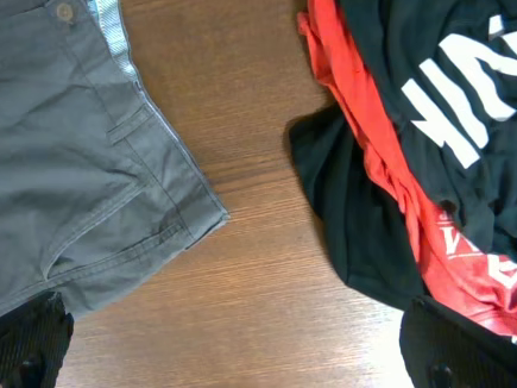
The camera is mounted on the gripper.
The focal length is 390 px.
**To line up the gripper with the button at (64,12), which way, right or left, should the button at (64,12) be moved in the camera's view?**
Right.

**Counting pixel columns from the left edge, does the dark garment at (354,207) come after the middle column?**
Yes.

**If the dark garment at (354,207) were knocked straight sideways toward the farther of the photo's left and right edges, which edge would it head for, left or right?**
Left.

